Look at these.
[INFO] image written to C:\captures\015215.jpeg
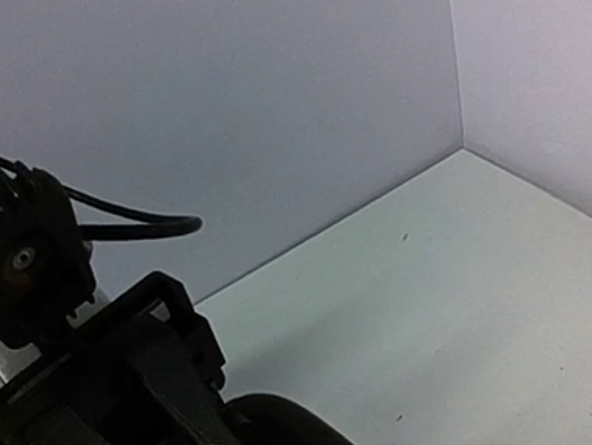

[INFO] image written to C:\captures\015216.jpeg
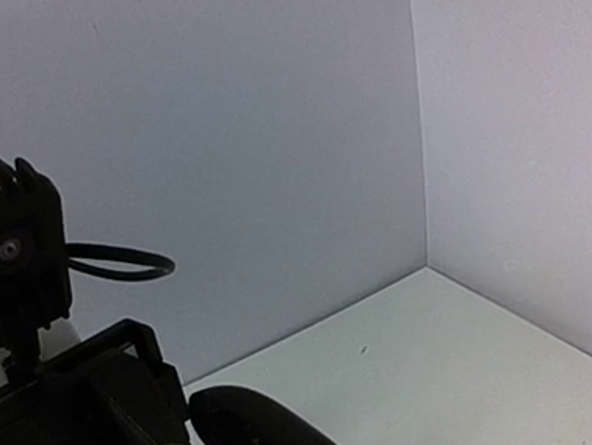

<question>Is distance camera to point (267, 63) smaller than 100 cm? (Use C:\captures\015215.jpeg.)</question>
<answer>Yep.</answer>
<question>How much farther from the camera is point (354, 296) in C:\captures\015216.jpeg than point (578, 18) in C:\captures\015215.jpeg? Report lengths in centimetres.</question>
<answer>26.8 cm.</answer>
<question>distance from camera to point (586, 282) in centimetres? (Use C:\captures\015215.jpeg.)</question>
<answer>54.7 cm.</answer>
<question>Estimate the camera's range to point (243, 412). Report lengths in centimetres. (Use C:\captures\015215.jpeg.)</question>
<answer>13.3 cm.</answer>
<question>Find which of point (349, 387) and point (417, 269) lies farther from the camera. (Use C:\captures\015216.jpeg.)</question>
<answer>Point (417, 269).</answer>
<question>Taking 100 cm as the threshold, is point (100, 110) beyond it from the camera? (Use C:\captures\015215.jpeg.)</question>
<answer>Nope.</answer>
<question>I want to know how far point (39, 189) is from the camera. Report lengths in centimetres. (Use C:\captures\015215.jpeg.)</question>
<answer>12.6 cm.</answer>
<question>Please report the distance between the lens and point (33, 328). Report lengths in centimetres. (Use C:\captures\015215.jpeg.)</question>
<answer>14.8 cm.</answer>
